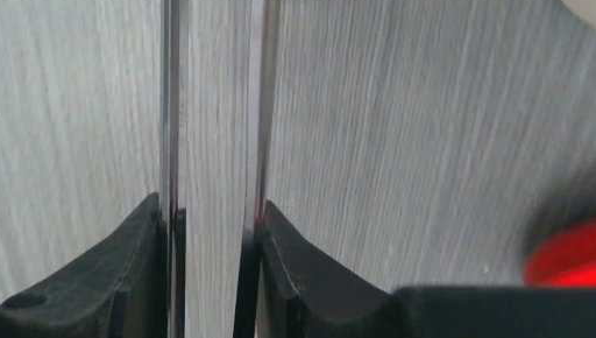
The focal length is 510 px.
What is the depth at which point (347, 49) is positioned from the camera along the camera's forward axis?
0.220 metres

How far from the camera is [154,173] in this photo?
25.0 cm

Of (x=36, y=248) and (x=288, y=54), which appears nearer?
(x=288, y=54)

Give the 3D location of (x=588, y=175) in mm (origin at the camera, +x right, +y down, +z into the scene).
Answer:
(136, 3, 262)

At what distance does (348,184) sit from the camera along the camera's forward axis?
259mm

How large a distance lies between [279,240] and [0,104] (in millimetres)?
189

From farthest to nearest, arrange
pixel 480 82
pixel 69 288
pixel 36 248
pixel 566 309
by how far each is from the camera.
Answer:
pixel 36 248
pixel 480 82
pixel 69 288
pixel 566 309

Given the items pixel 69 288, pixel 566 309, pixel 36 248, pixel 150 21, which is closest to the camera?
pixel 566 309

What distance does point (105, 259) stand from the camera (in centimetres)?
9.1

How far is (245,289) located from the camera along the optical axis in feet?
0.381

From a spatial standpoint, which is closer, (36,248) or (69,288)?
(69,288)

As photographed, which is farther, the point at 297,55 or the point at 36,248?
the point at 36,248

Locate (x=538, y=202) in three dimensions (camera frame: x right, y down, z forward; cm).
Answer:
(11.7, 1.6, 27.0)

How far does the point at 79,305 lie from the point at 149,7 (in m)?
0.167

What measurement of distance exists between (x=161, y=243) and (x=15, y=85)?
0.159 meters

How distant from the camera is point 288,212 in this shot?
0.267 meters

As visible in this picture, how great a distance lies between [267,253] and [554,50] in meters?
0.182

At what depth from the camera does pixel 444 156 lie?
0.829 ft

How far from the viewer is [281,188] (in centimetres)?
25.8

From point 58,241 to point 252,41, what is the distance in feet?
0.535

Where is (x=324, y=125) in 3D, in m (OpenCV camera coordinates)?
(0.011, -0.021, 0.240)

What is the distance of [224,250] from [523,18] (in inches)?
7.09

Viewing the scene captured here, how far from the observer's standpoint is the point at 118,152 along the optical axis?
24.2 centimetres
